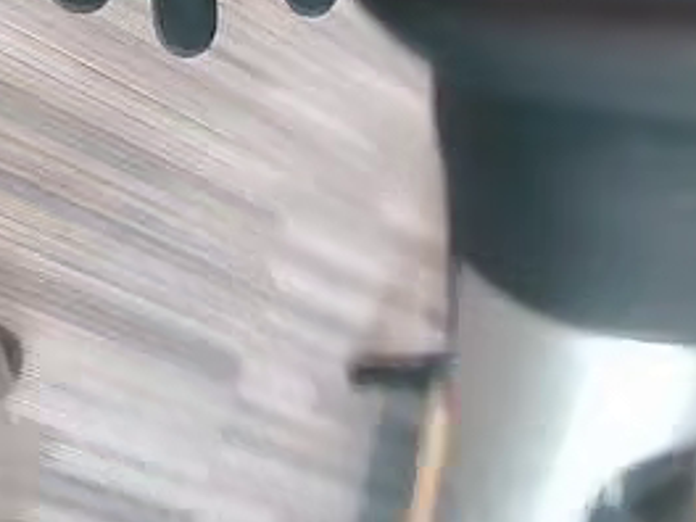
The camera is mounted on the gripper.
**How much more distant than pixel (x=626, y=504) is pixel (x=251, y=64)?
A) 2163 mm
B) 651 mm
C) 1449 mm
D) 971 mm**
B)

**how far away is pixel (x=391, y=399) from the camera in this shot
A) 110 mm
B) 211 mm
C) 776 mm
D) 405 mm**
C)

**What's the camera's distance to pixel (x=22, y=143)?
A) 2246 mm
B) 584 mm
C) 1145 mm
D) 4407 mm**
B)

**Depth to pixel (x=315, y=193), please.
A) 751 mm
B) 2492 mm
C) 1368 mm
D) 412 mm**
A)

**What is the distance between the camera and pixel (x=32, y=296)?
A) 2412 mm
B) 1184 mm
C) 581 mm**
C)

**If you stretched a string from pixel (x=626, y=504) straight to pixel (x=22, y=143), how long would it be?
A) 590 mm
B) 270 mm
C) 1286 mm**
A)

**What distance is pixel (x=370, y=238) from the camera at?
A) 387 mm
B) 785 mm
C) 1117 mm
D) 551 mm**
B)

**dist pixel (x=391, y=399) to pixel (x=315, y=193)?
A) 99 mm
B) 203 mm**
B)

